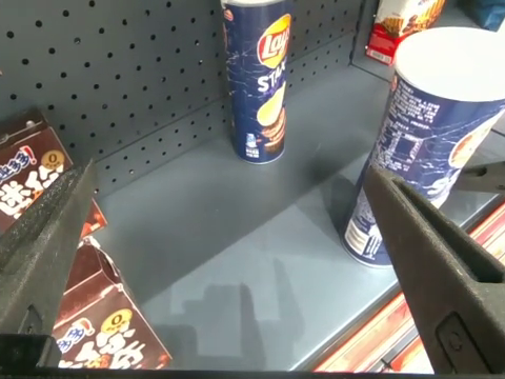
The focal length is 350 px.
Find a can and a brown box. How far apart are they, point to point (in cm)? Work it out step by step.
Can: at (258, 20), depth ≈ 30.7 cm
Brown box: at (5, 163), depth ≈ 29.9 cm
Difference across the image ≈ 25.6 cm
Depth difference = 30.7 - 29.9 = 0.8 cm
Distance = √(difference across the image² + depth difference²) = √(25.6² + 0.8²) = 25.6 cm
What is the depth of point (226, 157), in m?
0.464
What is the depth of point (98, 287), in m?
0.187
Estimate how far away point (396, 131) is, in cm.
23.4
